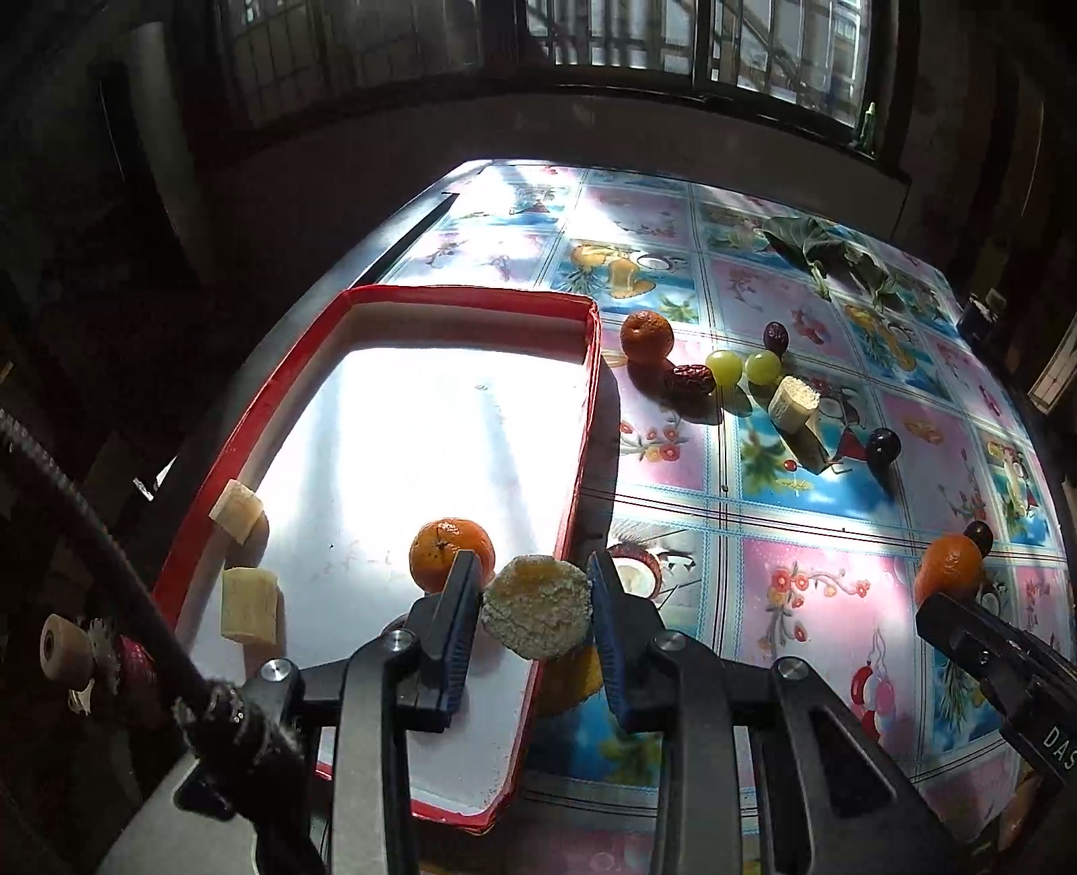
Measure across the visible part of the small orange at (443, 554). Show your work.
Physical span ≈ 3.6 cm
Edge pixels: (409, 559), (493, 547)
Span in pixels = √((493 − 409)² + (559 − 547)²) = 85 px
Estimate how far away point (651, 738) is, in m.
0.14
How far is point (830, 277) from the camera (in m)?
0.36
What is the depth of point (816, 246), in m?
0.36
